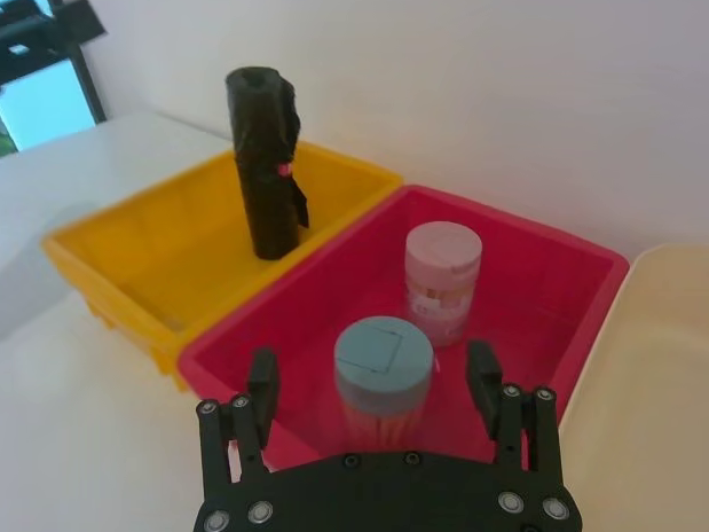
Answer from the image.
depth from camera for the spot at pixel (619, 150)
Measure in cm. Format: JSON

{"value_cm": 34.1}

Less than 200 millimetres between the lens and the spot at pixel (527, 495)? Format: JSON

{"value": true}

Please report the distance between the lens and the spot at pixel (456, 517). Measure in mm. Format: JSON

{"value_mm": 99}

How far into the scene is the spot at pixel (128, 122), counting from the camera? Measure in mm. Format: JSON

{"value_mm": 684}

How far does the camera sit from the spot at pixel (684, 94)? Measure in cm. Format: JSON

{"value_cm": 29.9}

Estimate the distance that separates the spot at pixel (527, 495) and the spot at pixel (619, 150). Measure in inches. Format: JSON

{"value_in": 12.7}

